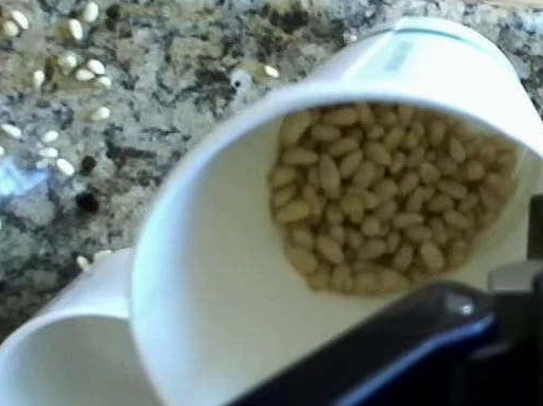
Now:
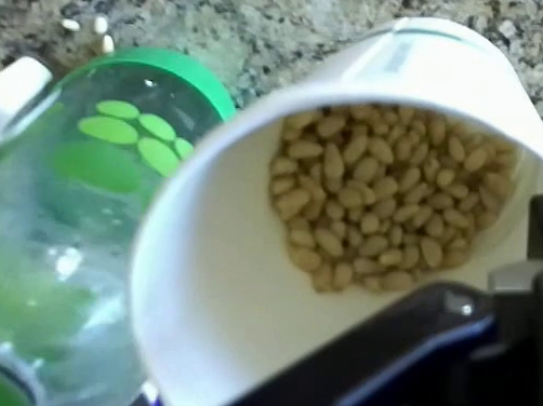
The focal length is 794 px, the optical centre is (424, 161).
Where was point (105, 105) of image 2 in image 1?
hidden
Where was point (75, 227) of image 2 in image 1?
out of view
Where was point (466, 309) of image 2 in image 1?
on the gripper
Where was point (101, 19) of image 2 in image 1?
hidden
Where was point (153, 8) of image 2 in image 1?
hidden
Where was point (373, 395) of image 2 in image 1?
on the gripper
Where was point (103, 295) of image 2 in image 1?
out of view
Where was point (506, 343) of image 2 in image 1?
on the gripper
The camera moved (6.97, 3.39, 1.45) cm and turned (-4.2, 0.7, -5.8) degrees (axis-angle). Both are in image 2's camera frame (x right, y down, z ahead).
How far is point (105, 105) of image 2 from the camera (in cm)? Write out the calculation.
Same point in image 1: hidden, so can't triangulate
Depth ≈ 29.5 cm
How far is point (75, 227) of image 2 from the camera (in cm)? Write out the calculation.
Same point in image 1: out of view, so can't triangulate
Depth ≈ 22.4 cm
